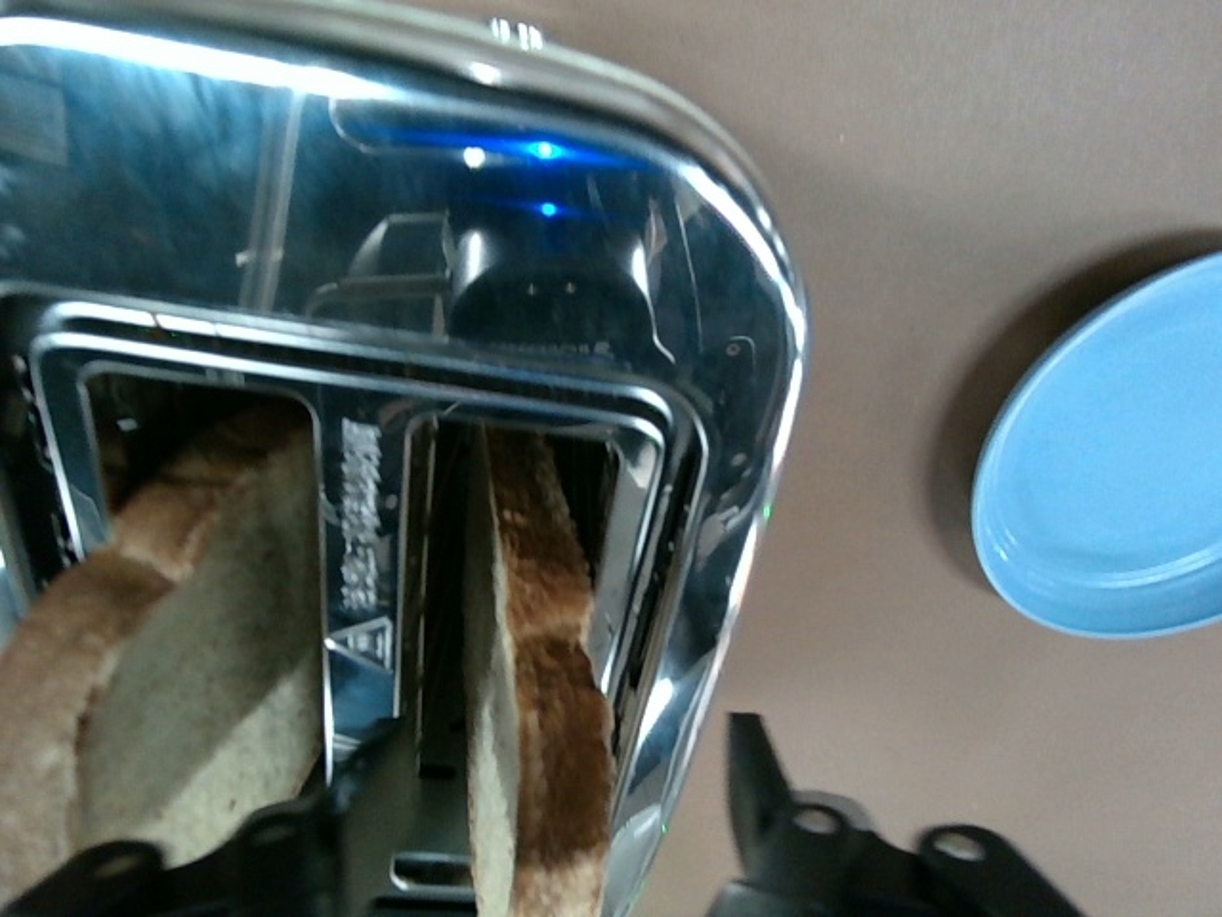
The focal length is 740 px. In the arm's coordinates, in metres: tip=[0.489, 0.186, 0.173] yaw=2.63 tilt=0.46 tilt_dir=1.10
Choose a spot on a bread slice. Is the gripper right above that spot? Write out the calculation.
Bread slice: pixel (537, 705)
Going straight down, the gripper lands at: (571, 736)
Offset right in the image ≈ -0.003 m
Offset up in the image ≈ 0.036 m
Image right, in the arm's axes = (cos(yaw), sin(yaw)) = (cos(2.63), sin(2.63)) = (-0.872, 0.490)
Image up, in the arm's axes = (-sin(yaw), cos(yaw)) = (-0.490, -0.872)
Move = offset right × image right + offset up × image up = -0.003 × (-0.872, 0.490) + 0.036 × (-0.490, -0.872) = (-0.015, -0.033) m
Goal = tip + move = (0.489, 0.186) + (-0.015, -0.033) = (0.474, 0.153) m
Length of the move = √((-0.015)² + (-0.033)²) = 0.036 m
Lined up (within 0.02 m)? 0.036 ≥ 0.02, so no
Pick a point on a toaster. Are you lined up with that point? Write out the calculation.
Toaster: pixel (417, 228)
Going straight down, the gripper lands at: (571, 736)
Offset right in the image ≈ -0.015 m
Offset up in the image ≈ 0.113 m
Image right, in the arm's axes = (cos(yaw), sin(yaw)) = (cos(2.63), sin(2.63)) = (-0.872, 0.490)
Image up, in the arm's axes = (-sin(yaw), cos(yaw)) = (-0.490, -0.872)
Move = offset right × image right + offset up × image up = -0.015 × (-0.872, 0.490) + 0.113 × (-0.490, -0.872) = (-0.042, -0.106) m
Goal = tip + move = (0.489, 0.186) + (-0.042, -0.106) = (0.447, 0.080) m
Length of the move = √((-0.042)² + (-0.106)²) = 0.114 m
Lined up (within 0.02 m)? 0.114 ≥ 0.02, so no
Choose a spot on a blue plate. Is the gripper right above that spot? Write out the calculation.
Blue plate: pixel (1096, 497)
Going straight down, the gripper lands at: (571, 736)
Offset right in the image ≈ 0.243 m
Offset up in the image ≈ -0.062 m (measured in the arm's xy plane; from this camera angle, the point appears above the landing spot)
Image right, in the arm's axes = (cos(yaw), sin(yaw)) = (cos(2.63), sin(2.63)) = (-0.872, 0.490)
Image up, in the arm's axes = (-sin(yaw), cos(yaw)) = (-0.490, -0.872)
Move = offset right × image right + offset up × image up = 0.243 × (-0.872, 0.490) + (-0.062) × (-0.490, -0.872) = (-0.182, 0.173) m
Goal = tip + move = (0.489, 0.186) + (-0.182, 0.173) = (0.307, 0.359) m
Length of the move = √((-0.182)² + 0.173²) = 0.251 m
Lined up (within 0.02 m)? 0.251 ≥ 0.02, so no
